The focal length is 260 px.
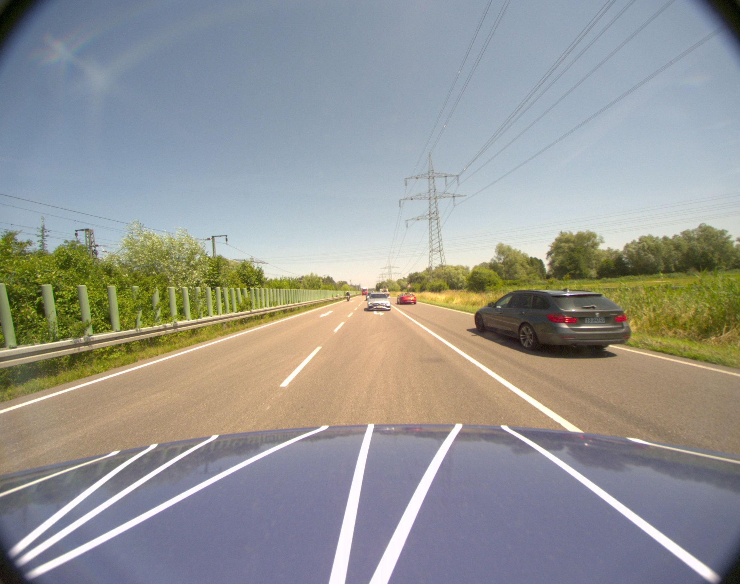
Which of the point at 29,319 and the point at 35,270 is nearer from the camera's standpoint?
the point at 29,319

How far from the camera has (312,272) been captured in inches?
1822

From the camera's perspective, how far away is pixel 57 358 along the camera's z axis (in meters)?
5.34

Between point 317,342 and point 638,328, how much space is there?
7.81m

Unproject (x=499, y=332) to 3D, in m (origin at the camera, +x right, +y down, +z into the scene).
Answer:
(3.73, 1.08, 7.56)

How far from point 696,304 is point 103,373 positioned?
1554 centimetres

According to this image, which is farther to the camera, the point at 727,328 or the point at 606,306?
the point at 727,328

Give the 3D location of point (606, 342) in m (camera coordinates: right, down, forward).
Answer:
(3.79, 0.77, 4.19)

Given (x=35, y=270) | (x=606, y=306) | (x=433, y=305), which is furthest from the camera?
(x=433, y=305)

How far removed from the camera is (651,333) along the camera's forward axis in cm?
396

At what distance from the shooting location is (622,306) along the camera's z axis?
428cm

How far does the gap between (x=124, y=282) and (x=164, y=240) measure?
3157mm

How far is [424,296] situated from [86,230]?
4159 centimetres

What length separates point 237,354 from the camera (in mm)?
7417

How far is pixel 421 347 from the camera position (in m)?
7.55

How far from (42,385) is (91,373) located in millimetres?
751

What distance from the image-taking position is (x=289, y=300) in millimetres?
21248

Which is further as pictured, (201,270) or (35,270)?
(201,270)

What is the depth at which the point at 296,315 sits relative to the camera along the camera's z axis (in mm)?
19486

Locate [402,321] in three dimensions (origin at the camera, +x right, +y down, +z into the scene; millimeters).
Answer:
(1631, 1402, 13680)

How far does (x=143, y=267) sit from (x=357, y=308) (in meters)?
16.0

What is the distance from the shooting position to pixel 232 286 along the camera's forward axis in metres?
17.7

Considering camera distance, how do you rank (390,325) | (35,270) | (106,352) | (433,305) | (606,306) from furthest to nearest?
(433,305)
(390,325)
(35,270)
(106,352)
(606,306)
